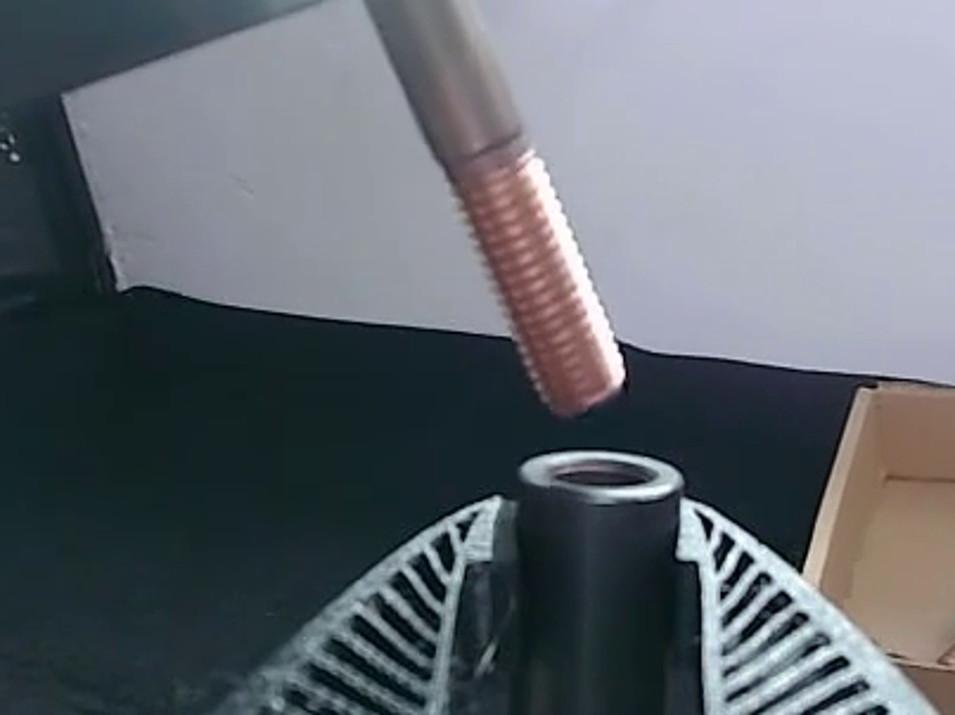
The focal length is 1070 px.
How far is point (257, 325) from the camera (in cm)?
66.9
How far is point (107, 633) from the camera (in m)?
0.390
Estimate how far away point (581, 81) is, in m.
0.517
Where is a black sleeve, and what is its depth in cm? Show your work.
Position in the image: (595, 616)
Endpoints: (514, 617), (674, 632)
Apparent size = √((674 - 514)² + (632 - 617)²) = 161 px
Real size ≈ 1.9 cm
Distance = focal length × real size / apparent size = 1070 × 1.9 / 161 = 12.6 cm
